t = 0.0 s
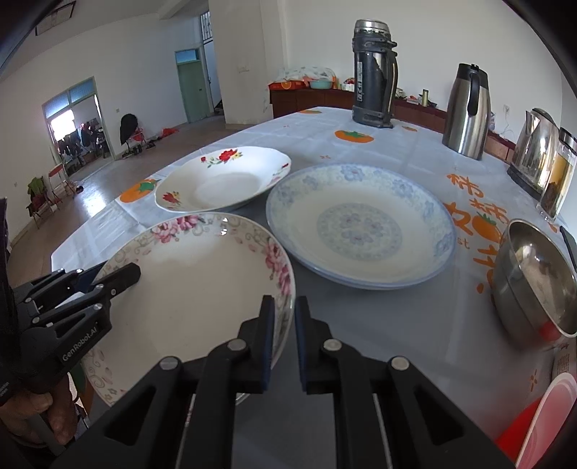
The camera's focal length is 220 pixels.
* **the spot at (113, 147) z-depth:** 347.3 cm
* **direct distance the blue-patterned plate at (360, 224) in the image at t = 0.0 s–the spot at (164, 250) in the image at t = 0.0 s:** 18.8 cm
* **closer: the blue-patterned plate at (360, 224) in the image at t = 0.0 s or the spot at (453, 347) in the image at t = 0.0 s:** the spot at (453, 347) in the image at t = 0.0 s
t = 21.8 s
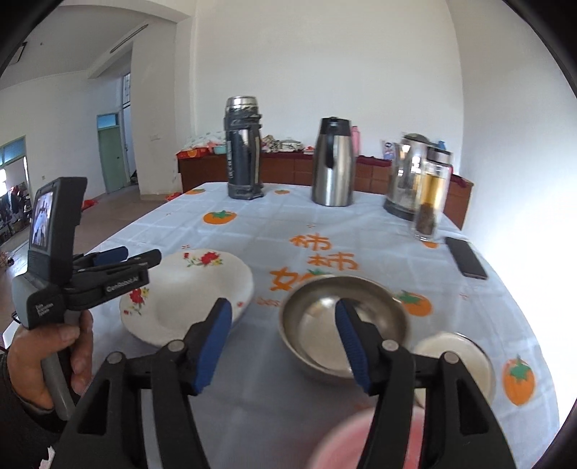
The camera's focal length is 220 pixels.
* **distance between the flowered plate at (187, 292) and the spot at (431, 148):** 54.1 cm
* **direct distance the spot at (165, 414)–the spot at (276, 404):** 16.1 cm
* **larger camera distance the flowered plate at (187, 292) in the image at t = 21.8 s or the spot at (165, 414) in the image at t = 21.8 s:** the flowered plate at (187, 292) in the image at t = 21.8 s
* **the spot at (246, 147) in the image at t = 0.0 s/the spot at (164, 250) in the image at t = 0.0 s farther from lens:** the spot at (246, 147) in the image at t = 0.0 s
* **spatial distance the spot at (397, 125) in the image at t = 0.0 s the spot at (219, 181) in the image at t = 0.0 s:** 59.3 cm
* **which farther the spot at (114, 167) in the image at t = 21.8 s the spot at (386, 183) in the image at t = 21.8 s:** the spot at (114, 167) in the image at t = 21.8 s
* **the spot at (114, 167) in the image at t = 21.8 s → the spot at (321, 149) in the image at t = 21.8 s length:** 634.7 cm
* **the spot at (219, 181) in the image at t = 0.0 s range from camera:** 29.3 cm
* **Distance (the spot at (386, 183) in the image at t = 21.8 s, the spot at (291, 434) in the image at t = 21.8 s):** 230.5 cm
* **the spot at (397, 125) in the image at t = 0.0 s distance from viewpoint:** 54.7 cm
